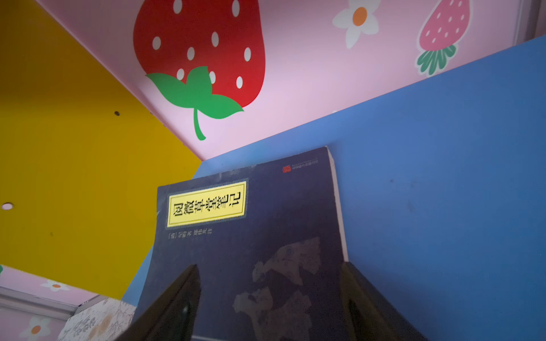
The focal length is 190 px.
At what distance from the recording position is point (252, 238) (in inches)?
5.96

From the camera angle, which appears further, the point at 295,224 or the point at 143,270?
the point at 143,270

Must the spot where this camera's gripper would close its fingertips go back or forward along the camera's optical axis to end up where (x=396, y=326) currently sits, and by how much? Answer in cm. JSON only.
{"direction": "back", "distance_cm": 3.6}

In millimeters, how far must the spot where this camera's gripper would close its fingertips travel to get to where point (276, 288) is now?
37

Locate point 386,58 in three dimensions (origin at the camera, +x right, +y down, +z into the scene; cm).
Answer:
(17.0, -14.8, 28.0)

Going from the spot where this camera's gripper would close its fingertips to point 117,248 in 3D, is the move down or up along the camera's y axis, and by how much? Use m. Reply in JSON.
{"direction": "down", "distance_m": 0.038}

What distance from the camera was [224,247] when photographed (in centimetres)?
15.8

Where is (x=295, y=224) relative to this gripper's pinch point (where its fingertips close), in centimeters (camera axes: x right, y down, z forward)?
(1.9, -1.0, 4.7)

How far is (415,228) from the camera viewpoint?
11.1cm

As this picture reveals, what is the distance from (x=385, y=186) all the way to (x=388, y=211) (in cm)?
1.9

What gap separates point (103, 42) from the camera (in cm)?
23.8

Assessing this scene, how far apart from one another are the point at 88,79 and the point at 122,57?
1.89 inches

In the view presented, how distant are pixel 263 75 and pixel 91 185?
246 millimetres

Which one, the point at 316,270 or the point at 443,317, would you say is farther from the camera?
the point at 316,270

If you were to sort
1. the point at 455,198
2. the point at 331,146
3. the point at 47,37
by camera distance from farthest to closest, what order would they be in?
the point at 47,37 > the point at 331,146 > the point at 455,198

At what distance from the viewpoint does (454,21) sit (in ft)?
0.846

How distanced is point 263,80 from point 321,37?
0.310 feet

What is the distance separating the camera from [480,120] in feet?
0.430

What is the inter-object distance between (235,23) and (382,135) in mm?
215

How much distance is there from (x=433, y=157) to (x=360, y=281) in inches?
4.13

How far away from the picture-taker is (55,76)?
206 mm

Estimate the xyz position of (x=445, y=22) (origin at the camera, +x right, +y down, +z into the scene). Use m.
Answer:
(0.236, -0.182, 0.257)

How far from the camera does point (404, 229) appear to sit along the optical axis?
114mm

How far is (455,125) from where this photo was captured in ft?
0.454

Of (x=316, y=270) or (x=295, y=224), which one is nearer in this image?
(x=316, y=270)

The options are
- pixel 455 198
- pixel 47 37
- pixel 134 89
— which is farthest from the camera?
pixel 134 89

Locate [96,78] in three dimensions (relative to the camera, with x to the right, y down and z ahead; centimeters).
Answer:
(-21.3, -10.2, 23.5)
